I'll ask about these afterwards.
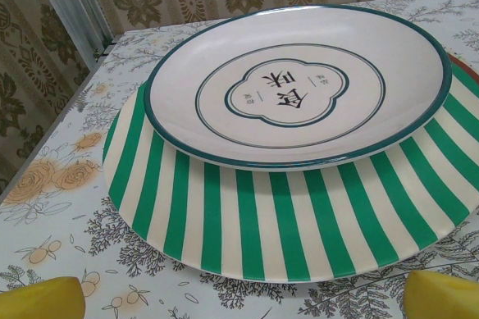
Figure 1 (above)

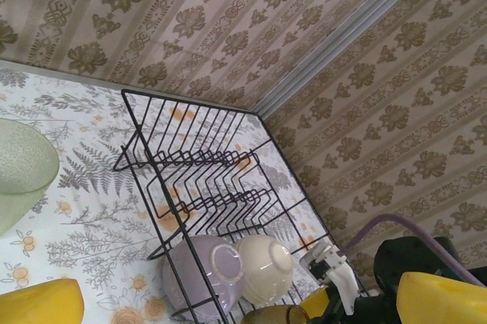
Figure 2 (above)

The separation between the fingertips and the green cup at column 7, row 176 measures 34.6 cm.
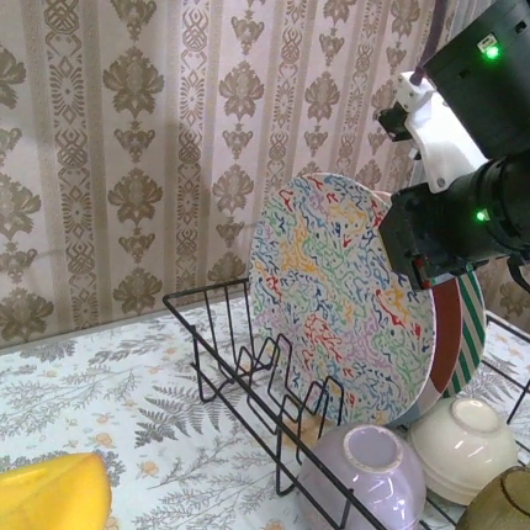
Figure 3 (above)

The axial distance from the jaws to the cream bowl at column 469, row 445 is 26.8 cm.
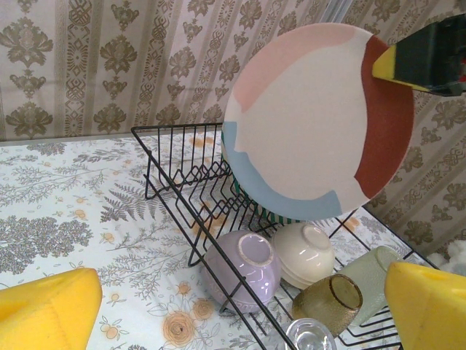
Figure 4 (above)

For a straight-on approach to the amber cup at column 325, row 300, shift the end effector 11.2 cm right and 22.8 cm down.
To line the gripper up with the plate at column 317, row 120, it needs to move 10.4 cm right.
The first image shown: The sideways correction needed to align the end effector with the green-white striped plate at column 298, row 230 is 2.9 cm right.
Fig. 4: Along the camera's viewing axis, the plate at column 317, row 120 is 36.8 cm out.
